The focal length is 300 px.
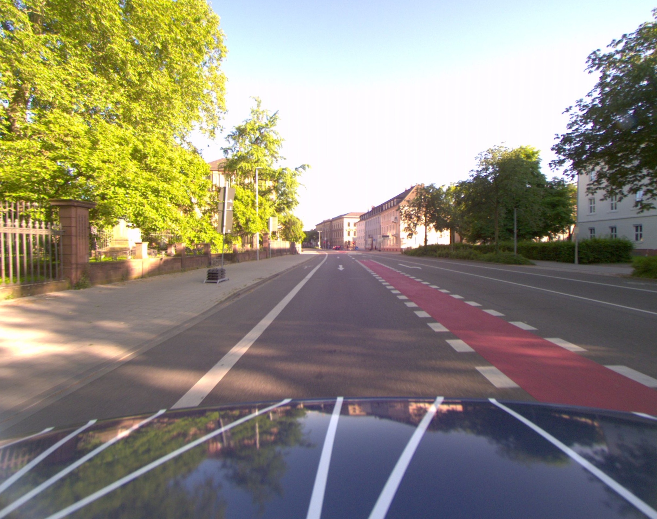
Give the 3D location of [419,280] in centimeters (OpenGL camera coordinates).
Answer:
(399, -89, -1276)

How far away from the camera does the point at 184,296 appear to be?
9396mm

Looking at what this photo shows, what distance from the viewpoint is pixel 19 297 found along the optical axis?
26.0ft

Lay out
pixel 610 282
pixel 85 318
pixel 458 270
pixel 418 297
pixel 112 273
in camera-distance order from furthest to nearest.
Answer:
pixel 458 270 > pixel 610 282 > pixel 112 273 > pixel 418 297 > pixel 85 318

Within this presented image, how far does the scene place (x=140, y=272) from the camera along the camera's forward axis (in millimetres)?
12376

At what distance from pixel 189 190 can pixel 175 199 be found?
6.57 ft

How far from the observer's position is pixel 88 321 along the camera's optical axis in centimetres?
660

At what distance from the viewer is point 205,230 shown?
25640 millimetres

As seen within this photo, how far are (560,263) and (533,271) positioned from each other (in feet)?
30.0

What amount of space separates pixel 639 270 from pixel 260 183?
44.3 meters

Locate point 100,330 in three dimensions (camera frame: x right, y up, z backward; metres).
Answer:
(-4.48, -1.39, -6.10)

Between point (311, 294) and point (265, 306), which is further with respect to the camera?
point (311, 294)

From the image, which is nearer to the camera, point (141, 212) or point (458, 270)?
point (141, 212)

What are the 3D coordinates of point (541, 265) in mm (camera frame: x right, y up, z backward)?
(16278, -445, -21874)

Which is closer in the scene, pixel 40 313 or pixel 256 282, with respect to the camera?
pixel 40 313

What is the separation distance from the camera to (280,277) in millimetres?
15436

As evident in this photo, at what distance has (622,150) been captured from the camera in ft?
36.0

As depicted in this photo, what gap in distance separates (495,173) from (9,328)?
86.2 ft

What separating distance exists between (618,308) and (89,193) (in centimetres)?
1767

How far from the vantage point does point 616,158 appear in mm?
13075

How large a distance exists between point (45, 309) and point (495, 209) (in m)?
28.1

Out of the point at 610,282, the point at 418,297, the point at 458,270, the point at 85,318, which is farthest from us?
the point at 458,270

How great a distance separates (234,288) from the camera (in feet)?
36.4
